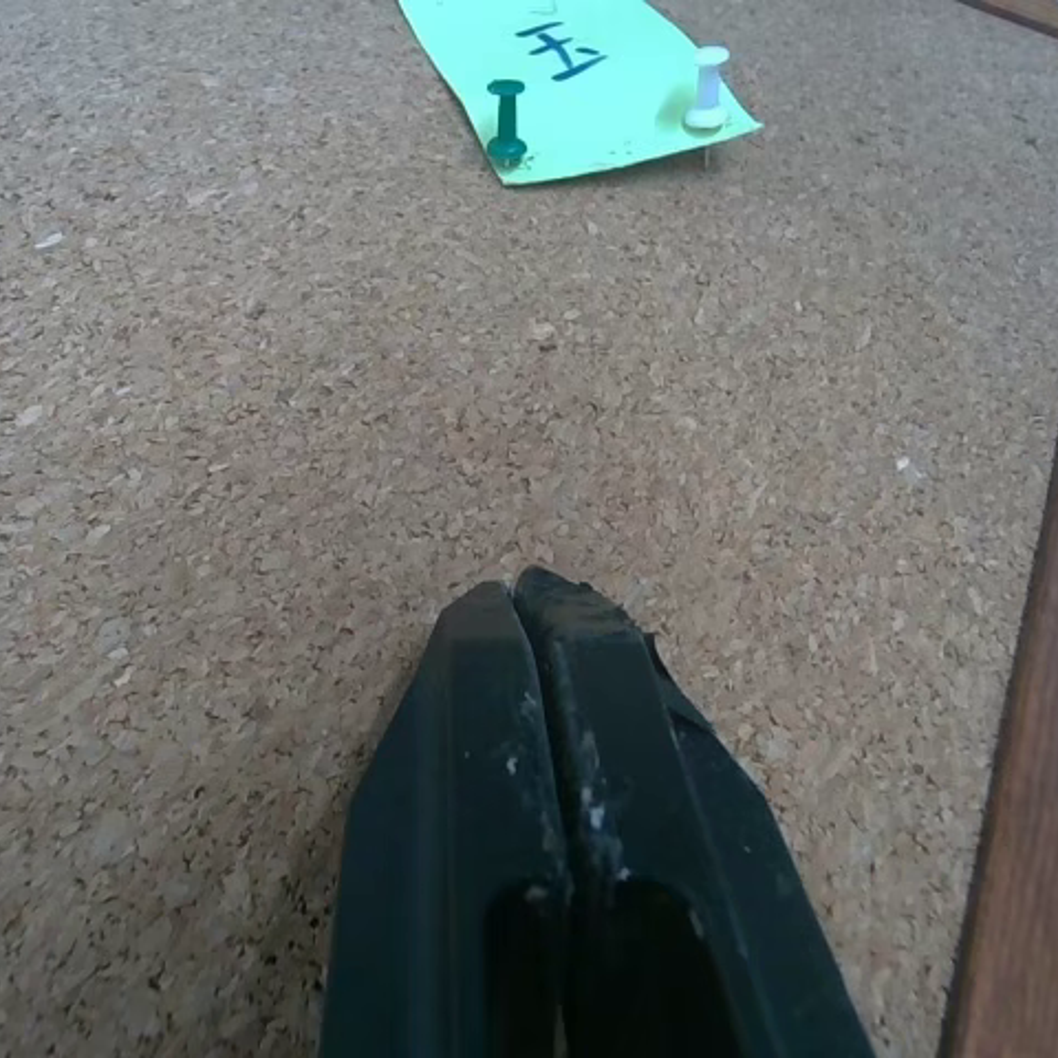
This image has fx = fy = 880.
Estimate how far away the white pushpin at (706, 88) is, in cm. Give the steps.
True size ≈ 1.5 cm
Edge pixels: (703, 131), (709, 47)
Size in the image = sqrt((709 - 703)^2 + (131 - 47)^2) = 84 px
Distance = focal length * true size / size in the image = 880 * 1.5 / 84 = 15.7 cm
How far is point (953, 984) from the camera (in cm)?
8.8
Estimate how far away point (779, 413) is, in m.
0.132
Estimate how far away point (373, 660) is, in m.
0.100
